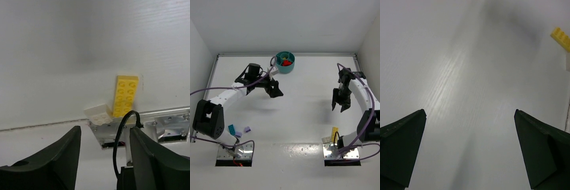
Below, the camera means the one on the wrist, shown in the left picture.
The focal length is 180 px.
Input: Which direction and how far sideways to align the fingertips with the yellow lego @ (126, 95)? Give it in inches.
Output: Right by 1.3 inches.
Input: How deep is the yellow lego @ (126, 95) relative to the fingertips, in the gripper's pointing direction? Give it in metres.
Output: 0.115 metres.
